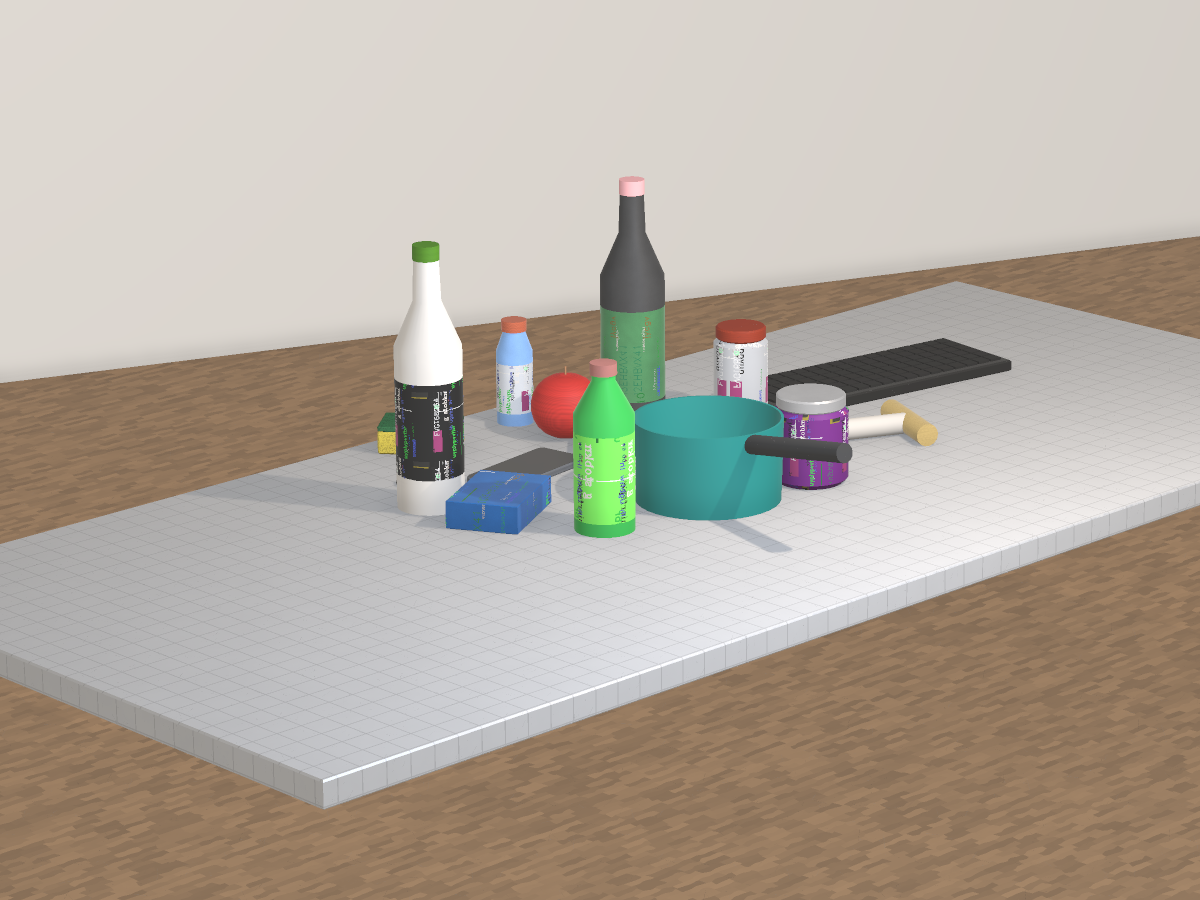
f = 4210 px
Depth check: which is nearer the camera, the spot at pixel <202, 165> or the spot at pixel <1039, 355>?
It's the spot at pixel <1039, 355>.

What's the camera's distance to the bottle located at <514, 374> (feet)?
The depth is 16.3 feet.

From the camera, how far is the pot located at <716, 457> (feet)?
Depth: 15.2 feet.

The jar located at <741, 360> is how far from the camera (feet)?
Looks like 16.2 feet.

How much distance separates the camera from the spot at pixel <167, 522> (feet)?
Approximately 15.3 feet.

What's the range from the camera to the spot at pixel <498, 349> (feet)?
Roughly 16.4 feet from the viewpoint.

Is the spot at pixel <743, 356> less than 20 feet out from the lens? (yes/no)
Yes

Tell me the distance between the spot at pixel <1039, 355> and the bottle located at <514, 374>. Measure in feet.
They're about 2.3 feet apart.

